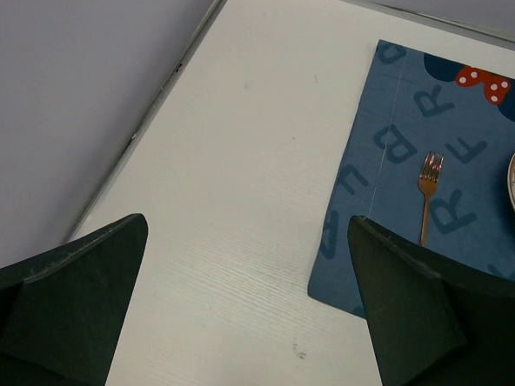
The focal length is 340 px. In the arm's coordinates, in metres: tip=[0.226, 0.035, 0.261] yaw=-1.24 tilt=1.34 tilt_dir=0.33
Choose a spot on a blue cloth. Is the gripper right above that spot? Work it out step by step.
Blue cloth: pixel (415, 109)
Going straight down, the gripper lands at: (247, 299)
Gap right in the picture: about 0.238 m
Gap up in the picture: about 0.264 m
Picture right, in the arm's axes = (cos(yaw), sin(yaw)) = (cos(-1.24), sin(-1.24)) = (0.325, -0.946)
Picture up, in the arm's axes = (-sin(yaw), cos(yaw)) = (0.946, 0.325)
Move = gap right * picture right + gap up * picture up = 0.238 * (0.325, -0.946) + 0.264 * (0.946, 0.325) = (0.327, -0.139) m
Goal = tip + move = (0.226, 0.035) + (0.327, -0.139) = (0.553, -0.104) m
Distance to move = sqrt(0.327^2 + (-0.139)^2) = 0.355 m
Lined up (within 0.02 m)? 0.355 >= 0.02, so no
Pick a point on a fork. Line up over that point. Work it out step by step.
Fork: pixel (431, 170)
Going straight down, the gripper lands at: (247, 299)
Gap right in the picture: about 0.241 m
Gap up in the picture: about 0.165 m
Picture right, in the arm's axes = (cos(yaw), sin(yaw)) = (cos(-1.24), sin(-1.24)) = (0.325, -0.946)
Picture up, in the arm's axes = (-sin(yaw), cos(yaw)) = (0.946, 0.325)
Move = gap right * picture right + gap up * picture up = 0.241 * (0.325, -0.946) + 0.165 * (0.946, 0.325) = (0.234, -0.174) m
Goal = tip + move = (0.226, 0.035) + (0.234, -0.174) = (0.460, -0.139) m
Distance to move = sqrt(0.234^2 + (-0.174)^2) = 0.292 m
Already lined up (within 0.02 m)? 0.292 >= 0.02, so no
